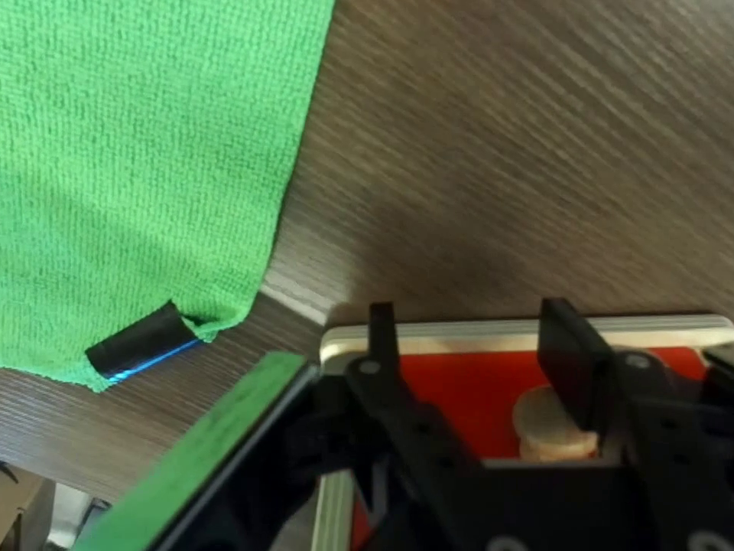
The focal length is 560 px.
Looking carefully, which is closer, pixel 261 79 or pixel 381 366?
pixel 381 366

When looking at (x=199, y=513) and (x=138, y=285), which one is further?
(x=138, y=285)

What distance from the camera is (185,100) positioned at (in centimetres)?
17.5

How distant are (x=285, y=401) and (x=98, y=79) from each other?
0.402 feet

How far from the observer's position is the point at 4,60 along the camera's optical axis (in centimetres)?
17.1

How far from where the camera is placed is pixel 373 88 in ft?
0.555

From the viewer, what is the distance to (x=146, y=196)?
19.3cm

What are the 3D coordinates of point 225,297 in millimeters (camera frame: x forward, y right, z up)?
(207, -52, -8)

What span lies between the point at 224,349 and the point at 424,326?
84mm

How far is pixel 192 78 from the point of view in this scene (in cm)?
17.1

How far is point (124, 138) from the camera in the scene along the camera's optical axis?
18.2cm

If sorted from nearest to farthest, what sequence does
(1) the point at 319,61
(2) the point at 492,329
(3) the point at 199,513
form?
1. (3) the point at 199,513
2. (1) the point at 319,61
3. (2) the point at 492,329

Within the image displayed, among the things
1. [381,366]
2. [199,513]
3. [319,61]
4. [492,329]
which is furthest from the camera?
[492,329]

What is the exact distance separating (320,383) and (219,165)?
0.092 meters

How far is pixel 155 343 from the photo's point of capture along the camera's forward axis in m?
0.220

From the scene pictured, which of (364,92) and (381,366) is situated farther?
(364,92)

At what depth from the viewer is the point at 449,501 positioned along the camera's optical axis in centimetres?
7.9

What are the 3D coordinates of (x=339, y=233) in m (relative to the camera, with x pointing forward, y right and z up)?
(0.198, -0.010, 0.015)

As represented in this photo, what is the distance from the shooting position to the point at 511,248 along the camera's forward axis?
0.640 feet

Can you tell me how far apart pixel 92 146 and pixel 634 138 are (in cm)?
17.1

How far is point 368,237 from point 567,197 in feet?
0.224

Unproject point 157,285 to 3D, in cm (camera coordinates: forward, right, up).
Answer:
(21.2, -7.8, -0.4)

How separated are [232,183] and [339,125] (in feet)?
0.137
